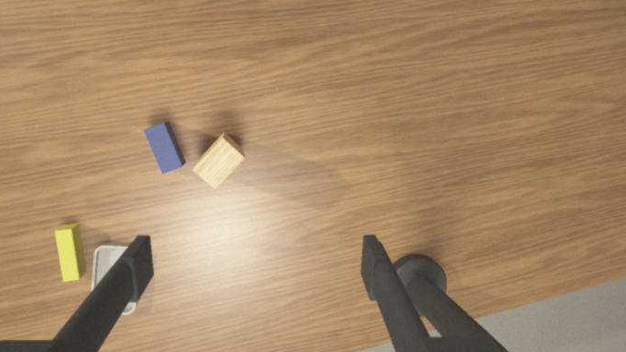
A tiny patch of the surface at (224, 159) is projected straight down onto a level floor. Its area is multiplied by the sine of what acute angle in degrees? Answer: About 90 degrees
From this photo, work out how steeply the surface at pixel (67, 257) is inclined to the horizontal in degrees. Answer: About 0 degrees
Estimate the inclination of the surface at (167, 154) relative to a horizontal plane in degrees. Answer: About 0 degrees
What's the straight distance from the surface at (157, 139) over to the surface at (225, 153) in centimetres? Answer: About 9.2 centimeters
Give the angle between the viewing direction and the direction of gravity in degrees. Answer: About 17 degrees
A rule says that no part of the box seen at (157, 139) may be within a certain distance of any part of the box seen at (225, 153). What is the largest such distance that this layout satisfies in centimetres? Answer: About 1.6 centimeters
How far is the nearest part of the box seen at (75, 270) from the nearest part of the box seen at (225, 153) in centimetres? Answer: About 16.4 centimeters
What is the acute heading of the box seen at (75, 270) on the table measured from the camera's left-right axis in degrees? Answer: About 86 degrees
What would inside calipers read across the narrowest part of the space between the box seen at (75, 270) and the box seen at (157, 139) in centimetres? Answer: About 12.4 centimeters
